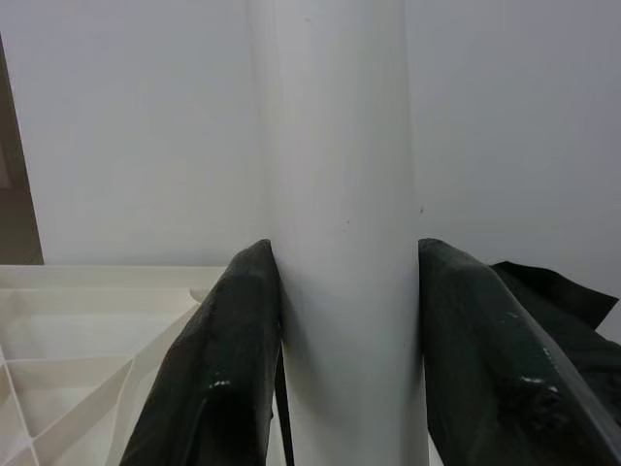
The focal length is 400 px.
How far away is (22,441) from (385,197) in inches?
13.31

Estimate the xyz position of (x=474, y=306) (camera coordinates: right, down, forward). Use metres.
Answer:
(0.026, 0.011, 0.064)

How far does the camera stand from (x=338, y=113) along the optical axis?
0.07 meters

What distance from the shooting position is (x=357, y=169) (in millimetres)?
74

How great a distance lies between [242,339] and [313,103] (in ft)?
0.14

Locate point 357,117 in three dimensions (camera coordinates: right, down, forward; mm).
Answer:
(8, -22, 73)

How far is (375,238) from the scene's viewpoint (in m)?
0.07

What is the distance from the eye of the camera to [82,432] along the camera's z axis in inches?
11.26

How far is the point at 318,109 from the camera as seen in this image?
0.238 ft

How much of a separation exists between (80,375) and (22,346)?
76 mm

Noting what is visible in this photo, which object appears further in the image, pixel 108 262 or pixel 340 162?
pixel 108 262

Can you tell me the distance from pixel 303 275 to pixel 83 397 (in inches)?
13.08

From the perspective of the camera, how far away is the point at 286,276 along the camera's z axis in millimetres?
82

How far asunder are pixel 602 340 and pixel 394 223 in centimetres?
60.8

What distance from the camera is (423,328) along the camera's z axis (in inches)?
3.20

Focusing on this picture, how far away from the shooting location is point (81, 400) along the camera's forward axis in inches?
12.44

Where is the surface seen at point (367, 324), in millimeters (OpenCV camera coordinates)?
(10, 17, 77)

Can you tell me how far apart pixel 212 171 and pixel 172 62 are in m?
0.12

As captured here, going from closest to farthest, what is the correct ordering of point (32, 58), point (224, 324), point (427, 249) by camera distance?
point (224, 324) → point (427, 249) → point (32, 58)

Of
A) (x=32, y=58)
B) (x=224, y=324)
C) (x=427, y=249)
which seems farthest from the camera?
(x=32, y=58)

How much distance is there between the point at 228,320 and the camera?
0.208 feet

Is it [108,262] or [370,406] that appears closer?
[370,406]

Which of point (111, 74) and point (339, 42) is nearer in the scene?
point (339, 42)
